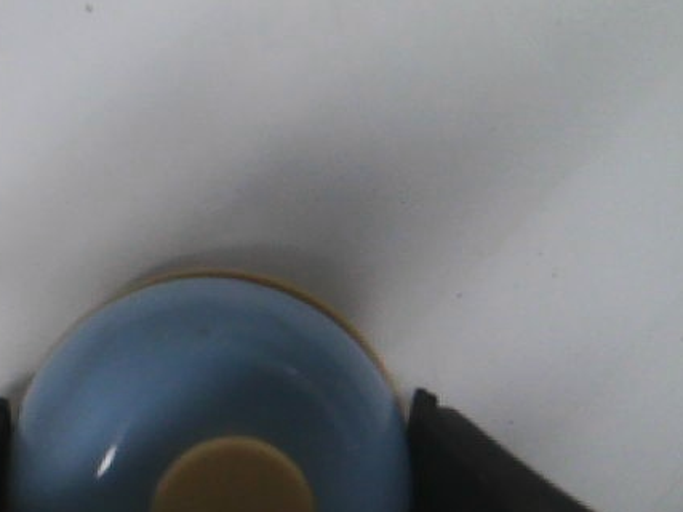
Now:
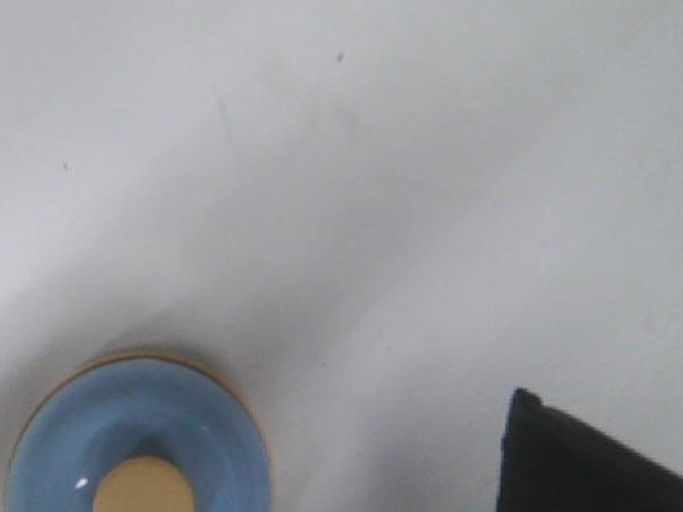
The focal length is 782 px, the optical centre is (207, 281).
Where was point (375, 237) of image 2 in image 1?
[532, 119]
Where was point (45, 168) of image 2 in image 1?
[61, 11]
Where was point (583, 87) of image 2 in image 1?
out of view
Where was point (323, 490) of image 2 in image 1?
hidden
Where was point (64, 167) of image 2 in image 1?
[88, 9]
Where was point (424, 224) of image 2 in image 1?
[603, 101]
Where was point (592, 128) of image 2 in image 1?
out of view
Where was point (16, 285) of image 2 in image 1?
[21, 181]
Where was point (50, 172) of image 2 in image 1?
[68, 16]
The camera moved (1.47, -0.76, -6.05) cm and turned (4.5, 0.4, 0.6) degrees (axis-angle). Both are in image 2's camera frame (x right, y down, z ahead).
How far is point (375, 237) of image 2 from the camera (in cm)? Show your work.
Match in image 1: (532, 119)
Lens distortion: small
Without the rotation = (532, 119) rotated by (-4.5, -0.4, -0.6) degrees = (520, 179)
Disparity in x = 520 − 375 = 145 px
Pixels from centre = 520 − 207 = 313 px
Depth = (focal length × move right − pixels from centre × move ahead) / disparity = (782 × 1.47 − 313 × (-6.05)) / 145 = (1149.54 − (-1893.65)) / 145 = 3043.19 / 145 = 21.0 cm
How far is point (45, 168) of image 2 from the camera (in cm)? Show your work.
Match in image 1: (61, 11)
Lens distortion: small
Without the rotation = (61, 11) rotated by (-4.5, -0.4, -0.6) degrees = (56, 79)
Disparity in y = 79 − 168 = -89 px
Pixels from centre = 79 − 281 = -202 px
Depth = (focal length × move down − pixels from centre × move ahead) / disparity = (782 × (-0.76) − (-202) × (-6.05)) / (-89) = (-594.32 − 1222.1) / (-89) = -1816.42 / (-89) = 20.4 cm
